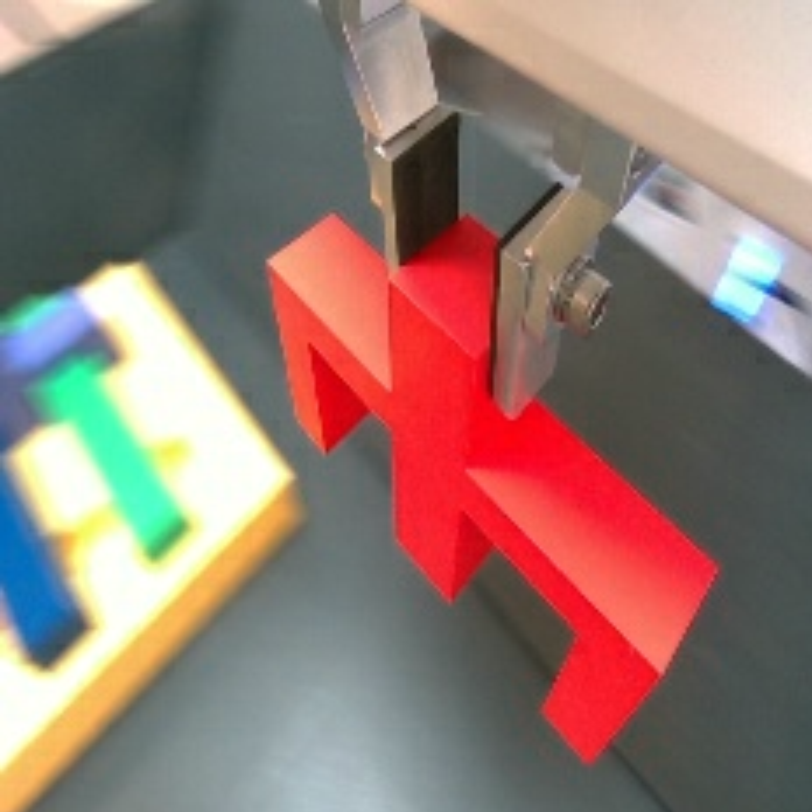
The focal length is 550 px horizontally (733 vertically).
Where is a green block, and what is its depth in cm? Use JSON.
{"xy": [71, 393], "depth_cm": 37.8}
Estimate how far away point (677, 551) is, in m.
0.150
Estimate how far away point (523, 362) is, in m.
0.131
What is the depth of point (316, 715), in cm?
37.5
